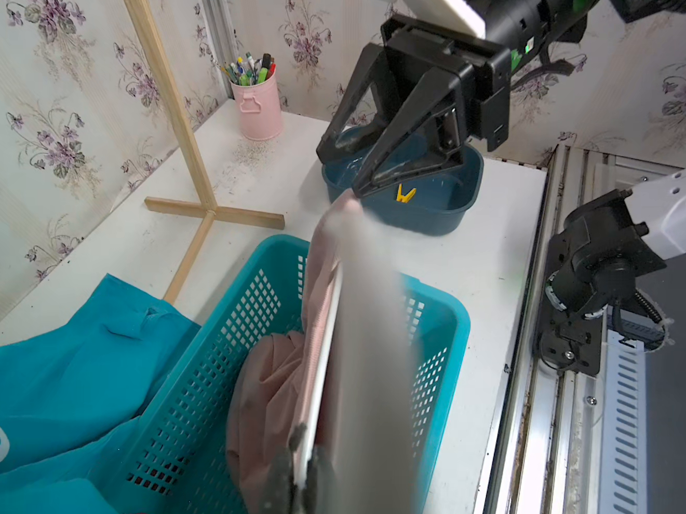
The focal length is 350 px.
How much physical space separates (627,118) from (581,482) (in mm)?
547

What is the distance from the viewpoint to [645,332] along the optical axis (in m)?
0.49

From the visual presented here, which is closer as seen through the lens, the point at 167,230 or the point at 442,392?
the point at 442,392

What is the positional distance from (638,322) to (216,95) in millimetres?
910

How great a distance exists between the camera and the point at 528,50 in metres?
0.24

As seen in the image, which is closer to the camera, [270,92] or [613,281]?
[613,281]

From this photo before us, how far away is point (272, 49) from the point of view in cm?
78.8

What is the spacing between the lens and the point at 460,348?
1.203ft

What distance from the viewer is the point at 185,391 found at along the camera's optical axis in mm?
358

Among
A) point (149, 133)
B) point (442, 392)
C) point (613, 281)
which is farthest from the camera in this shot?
point (149, 133)

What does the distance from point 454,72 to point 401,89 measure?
60mm

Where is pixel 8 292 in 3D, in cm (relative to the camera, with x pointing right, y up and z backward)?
(-56.2, -5.6, -52.1)

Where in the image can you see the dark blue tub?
(457, 209)

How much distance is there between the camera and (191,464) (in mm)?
381

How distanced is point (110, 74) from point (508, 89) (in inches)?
26.80

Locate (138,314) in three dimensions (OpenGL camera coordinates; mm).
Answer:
(-292, -77, -465)

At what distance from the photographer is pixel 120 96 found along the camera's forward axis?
0.63 meters

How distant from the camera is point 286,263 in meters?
0.46
